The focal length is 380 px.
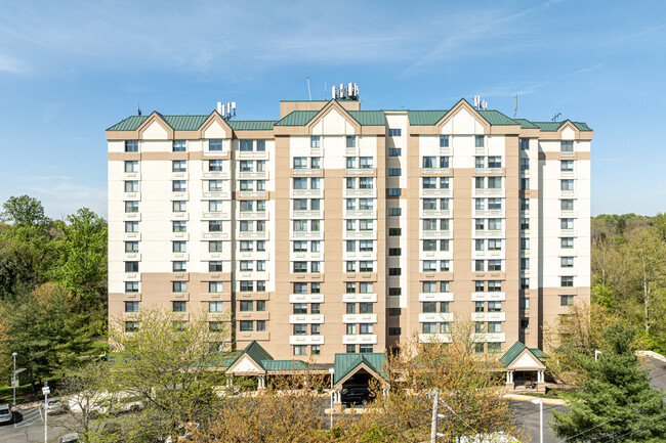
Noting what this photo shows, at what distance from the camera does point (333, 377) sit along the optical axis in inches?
1528

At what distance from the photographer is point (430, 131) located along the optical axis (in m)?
44.3

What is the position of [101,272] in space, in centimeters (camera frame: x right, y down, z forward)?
(-3729, 827, 6128)

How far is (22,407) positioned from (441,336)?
45.5 metres

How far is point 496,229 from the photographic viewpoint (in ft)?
145

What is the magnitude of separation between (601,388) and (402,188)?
27731 mm

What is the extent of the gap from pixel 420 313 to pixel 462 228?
434 inches

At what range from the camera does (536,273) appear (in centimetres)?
4597

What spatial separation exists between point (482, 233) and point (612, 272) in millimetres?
36908

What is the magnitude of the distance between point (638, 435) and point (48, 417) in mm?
47731

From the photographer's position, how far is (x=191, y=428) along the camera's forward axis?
1948cm

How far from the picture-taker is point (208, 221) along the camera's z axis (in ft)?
147

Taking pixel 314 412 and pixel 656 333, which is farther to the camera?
pixel 656 333

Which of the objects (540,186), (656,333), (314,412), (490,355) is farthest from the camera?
(656,333)

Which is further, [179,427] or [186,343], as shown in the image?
[186,343]

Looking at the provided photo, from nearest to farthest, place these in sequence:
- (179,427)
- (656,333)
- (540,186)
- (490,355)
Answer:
1. (179,427)
2. (490,355)
3. (540,186)
4. (656,333)

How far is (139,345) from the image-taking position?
29281 millimetres

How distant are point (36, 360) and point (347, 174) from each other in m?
39.7

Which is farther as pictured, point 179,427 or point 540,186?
point 540,186

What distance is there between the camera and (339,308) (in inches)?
1726

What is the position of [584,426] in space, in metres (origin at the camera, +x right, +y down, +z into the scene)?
(15.91, 12.96, 24.02)

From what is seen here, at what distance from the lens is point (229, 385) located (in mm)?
28781

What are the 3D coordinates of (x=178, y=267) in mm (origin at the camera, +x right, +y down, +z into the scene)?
(-18186, 5438, 44781)
